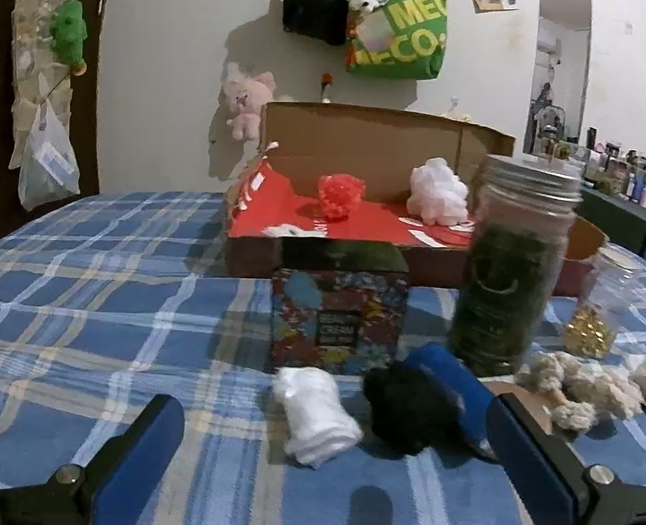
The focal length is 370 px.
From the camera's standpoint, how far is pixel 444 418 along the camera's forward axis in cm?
14.2

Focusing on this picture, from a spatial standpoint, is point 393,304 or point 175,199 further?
point 175,199

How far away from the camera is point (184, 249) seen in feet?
1.100

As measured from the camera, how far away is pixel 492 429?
97mm

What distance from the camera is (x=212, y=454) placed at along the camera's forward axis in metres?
0.139

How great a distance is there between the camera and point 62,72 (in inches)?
34.89

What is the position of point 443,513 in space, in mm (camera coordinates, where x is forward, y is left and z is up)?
(117, -49, -101)

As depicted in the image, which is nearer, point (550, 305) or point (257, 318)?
point (257, 318)

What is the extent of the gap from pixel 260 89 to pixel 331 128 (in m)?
0.834

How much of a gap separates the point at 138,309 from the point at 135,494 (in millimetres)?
188

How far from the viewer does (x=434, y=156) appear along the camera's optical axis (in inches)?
19.88

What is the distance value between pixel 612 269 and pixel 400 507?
212 millimetres

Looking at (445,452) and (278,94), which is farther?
(278,94)

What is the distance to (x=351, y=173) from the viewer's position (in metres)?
0.514

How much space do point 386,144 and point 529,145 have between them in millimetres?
1163

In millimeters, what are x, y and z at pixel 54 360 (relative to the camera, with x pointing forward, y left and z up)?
(173, 164, -55)

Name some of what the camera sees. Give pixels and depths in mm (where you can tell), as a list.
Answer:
- blue cylindrical roll (452,386): 162 mm
- white mesh puff (437,192)
- blue plaid tablecloth (33,332): 193 mm
- fuzzy black sock ball (411,413): 140 mm
- red mesh puff (342,195)
- rolled white sock (311,418): 138 mm

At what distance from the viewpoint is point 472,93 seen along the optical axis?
122.1 cm
